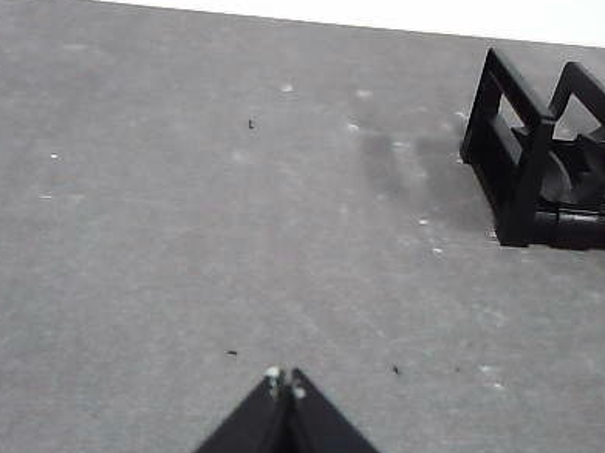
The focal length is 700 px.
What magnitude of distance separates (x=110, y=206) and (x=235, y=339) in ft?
0.441

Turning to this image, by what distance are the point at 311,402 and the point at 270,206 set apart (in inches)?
12.38

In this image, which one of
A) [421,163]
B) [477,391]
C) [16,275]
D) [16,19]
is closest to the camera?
[477,391]

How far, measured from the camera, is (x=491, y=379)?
314mm

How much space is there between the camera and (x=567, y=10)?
2.520ft

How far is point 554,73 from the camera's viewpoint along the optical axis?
2.285 ft

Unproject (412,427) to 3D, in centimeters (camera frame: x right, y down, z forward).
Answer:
(4.5, 8.2, 28.5)

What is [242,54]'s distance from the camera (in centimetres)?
65.4

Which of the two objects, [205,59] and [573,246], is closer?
[573,246]

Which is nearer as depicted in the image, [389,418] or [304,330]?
[389,418]

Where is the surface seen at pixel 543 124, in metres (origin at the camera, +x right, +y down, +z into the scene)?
(0.129, -0.054, 0.381)

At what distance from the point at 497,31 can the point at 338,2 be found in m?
0.177

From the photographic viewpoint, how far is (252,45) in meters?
0.680

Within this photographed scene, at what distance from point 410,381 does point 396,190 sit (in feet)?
0.579

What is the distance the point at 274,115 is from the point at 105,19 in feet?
0.868

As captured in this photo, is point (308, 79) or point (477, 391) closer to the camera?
point (477, 391)

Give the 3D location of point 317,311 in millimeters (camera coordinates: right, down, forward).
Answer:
(8, 42, 343)

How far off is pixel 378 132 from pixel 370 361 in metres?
0.259

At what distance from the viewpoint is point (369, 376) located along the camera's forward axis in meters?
0.308

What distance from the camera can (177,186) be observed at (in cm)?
43.3

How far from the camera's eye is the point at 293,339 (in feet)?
1.059

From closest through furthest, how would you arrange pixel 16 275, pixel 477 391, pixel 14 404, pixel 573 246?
pixel 14 404, pixel 477 391, pixel 16 275, pixel 573 246

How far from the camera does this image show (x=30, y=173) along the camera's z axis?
42.5 cm
